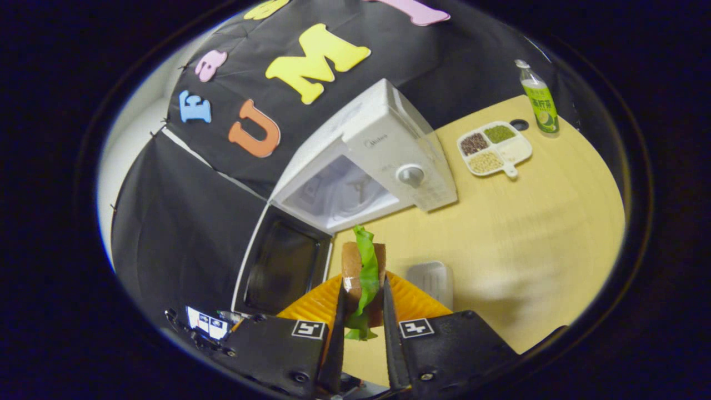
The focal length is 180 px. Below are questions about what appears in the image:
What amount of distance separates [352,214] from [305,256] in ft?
0.635

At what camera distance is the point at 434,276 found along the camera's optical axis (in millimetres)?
252

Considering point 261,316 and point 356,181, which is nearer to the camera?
point 261,316

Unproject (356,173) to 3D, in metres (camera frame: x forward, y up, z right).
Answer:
(0.568, 0.116, -0.002)

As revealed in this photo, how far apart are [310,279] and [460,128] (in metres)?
0.671

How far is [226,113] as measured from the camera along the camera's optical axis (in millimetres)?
573

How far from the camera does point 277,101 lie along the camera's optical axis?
55.2 centimetres

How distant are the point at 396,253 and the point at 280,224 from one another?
12.25 inches

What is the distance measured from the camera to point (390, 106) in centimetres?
20.3

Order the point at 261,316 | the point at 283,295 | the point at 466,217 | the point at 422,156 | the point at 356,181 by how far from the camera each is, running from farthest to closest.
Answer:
the point at 356,181 > the point at 283,295 > the point at 466,217 > the point at 422,156 > the point at 261,316

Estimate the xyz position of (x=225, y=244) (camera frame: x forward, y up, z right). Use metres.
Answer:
(0.825, -0.276, -0.795)

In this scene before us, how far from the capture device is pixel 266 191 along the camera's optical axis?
1.061m

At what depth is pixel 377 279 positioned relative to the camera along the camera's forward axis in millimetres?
118

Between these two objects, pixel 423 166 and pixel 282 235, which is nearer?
pixel 423 166

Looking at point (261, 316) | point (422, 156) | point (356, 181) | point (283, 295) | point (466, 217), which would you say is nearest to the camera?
point (261, 316)

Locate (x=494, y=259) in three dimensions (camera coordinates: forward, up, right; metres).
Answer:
(0.209, -0.101, 0.221)

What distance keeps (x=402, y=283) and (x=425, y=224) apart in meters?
0.264

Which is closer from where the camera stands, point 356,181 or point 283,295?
point 283,295

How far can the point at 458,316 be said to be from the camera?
6.2 centimetres

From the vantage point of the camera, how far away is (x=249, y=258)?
1.159 feet

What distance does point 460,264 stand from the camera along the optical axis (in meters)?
0.254

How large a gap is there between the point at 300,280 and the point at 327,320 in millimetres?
411

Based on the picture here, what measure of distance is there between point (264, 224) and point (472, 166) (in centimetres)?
53.1
